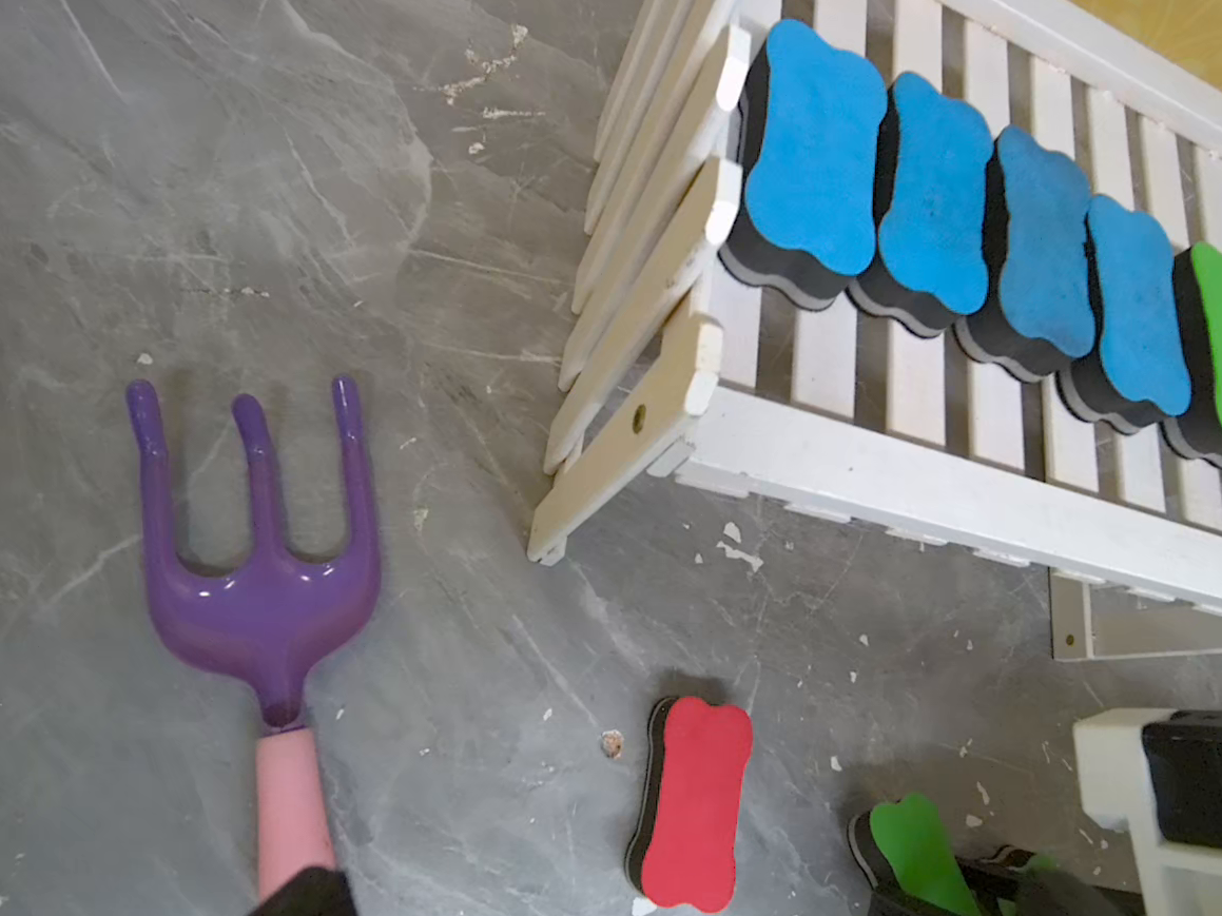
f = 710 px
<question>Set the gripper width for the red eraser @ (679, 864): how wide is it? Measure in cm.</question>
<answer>3.7</answer>
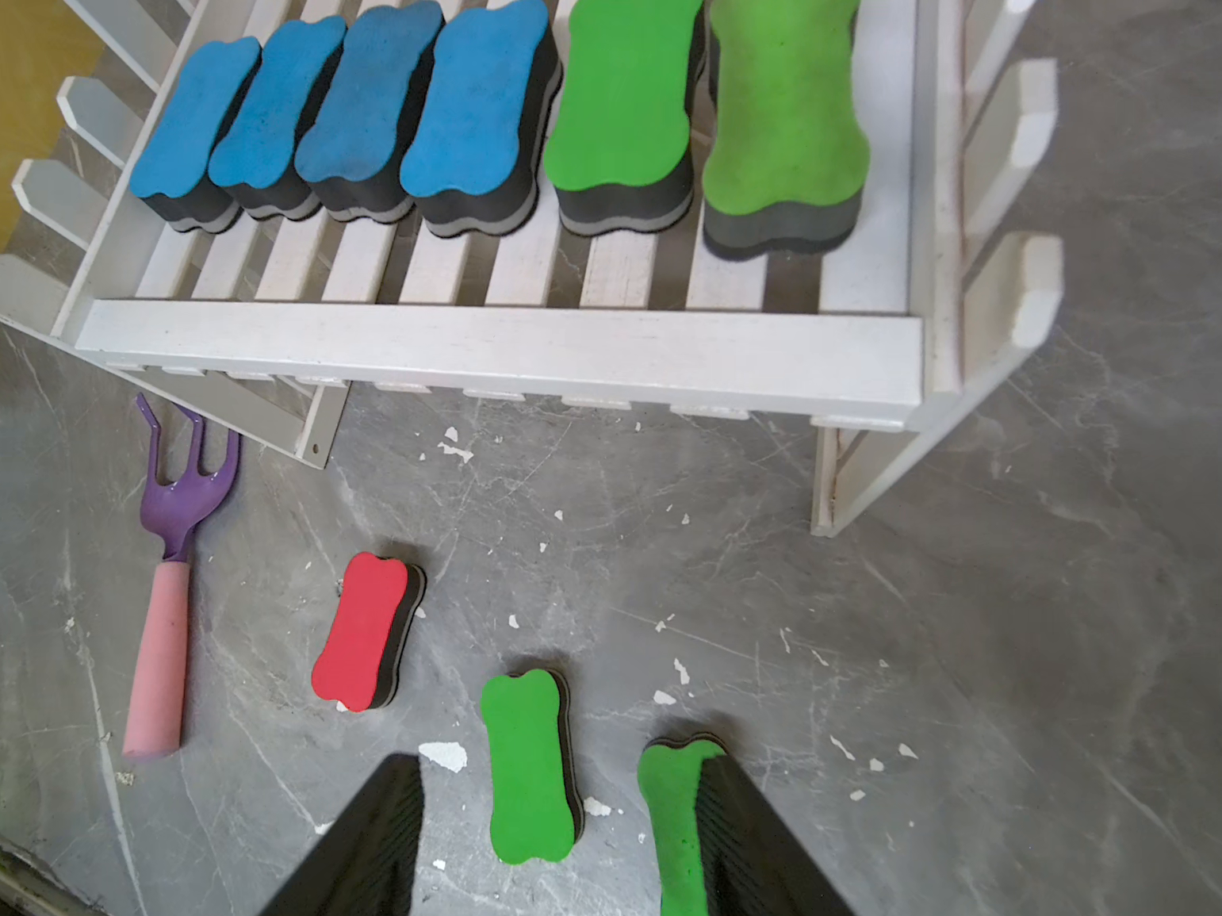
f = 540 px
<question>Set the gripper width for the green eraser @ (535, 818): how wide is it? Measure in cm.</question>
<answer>3.6</answer>
